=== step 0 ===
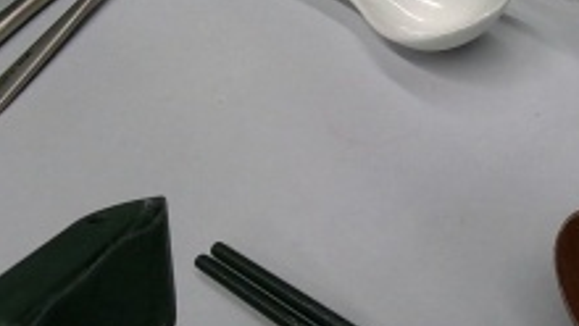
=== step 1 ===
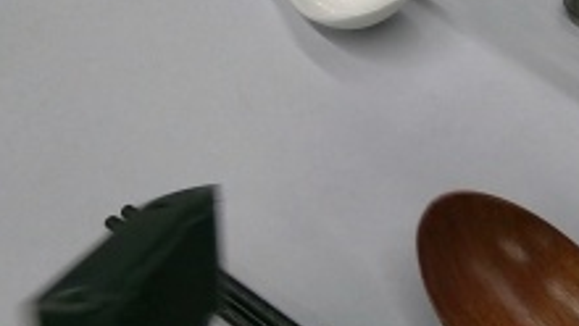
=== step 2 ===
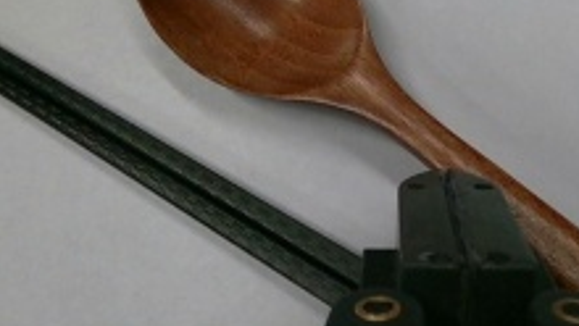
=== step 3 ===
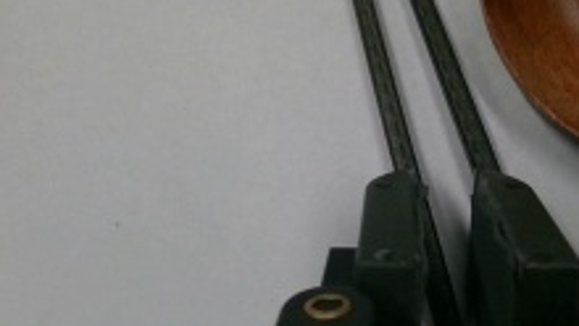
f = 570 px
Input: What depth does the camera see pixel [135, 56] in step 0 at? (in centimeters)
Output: Roughly 25.1 cm from the viewpoint.
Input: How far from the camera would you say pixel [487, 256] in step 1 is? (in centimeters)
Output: Roughly 14.2 cm.
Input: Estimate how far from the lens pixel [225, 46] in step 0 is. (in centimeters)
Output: 24.0 cm or so.
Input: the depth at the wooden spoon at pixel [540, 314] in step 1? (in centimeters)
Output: It's about 13.5 cm away.
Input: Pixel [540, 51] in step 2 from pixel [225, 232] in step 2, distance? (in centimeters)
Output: Best guess: 8.1 cm.
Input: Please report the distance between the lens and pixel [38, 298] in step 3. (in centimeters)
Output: Depth: 12.3 cm.
